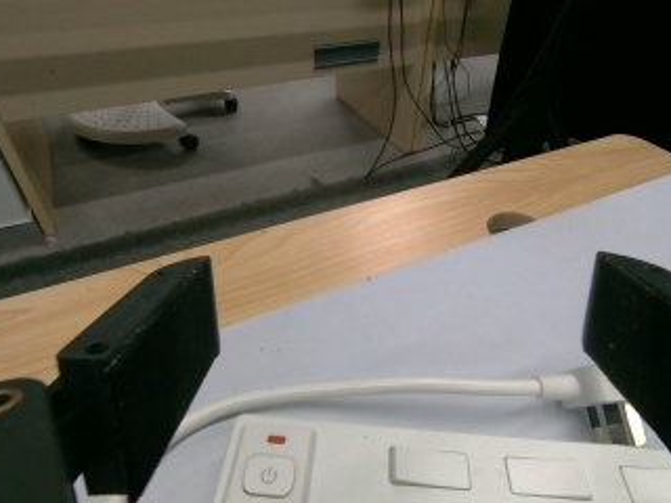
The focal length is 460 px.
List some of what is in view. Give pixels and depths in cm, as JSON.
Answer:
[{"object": "switch", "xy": [269, 478], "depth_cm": 16.2}]

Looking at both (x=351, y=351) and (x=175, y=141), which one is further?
(x=175, y=141)

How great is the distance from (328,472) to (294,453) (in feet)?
0.046

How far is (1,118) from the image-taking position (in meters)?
1.068

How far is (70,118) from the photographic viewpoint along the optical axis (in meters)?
1.577

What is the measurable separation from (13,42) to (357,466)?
121.3cm

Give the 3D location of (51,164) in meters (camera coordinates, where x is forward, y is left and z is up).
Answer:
(1.566, 0.965, 0.296)

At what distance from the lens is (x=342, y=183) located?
1528 millimetres

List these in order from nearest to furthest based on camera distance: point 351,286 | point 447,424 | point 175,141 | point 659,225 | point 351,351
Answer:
1. point 447,424
2. point 351,351
3. point 351,286
4. point 659,225
5. point 175,141

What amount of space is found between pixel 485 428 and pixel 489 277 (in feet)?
0.341

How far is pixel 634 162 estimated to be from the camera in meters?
0.441

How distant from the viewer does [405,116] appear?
160.6 centimetres

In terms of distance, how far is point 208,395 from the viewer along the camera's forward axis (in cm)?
21.6

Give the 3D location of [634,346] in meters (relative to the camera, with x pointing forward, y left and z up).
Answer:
(0.084, -0.057, -0.018)

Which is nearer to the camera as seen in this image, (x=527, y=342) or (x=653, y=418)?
(x=653, y=418)

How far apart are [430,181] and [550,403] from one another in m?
1.386

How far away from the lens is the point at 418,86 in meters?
1.519

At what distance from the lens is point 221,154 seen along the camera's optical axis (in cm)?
165.6
